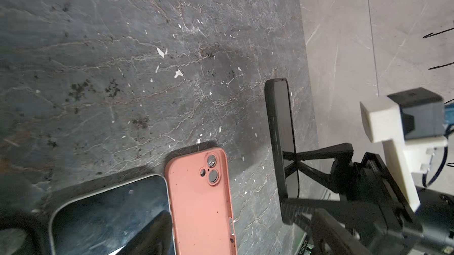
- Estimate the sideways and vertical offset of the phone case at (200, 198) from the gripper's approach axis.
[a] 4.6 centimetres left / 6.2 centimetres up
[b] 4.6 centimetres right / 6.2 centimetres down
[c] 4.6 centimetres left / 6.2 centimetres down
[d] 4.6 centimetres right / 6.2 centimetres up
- c
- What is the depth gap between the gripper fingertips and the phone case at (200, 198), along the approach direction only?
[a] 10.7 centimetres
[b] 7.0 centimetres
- b
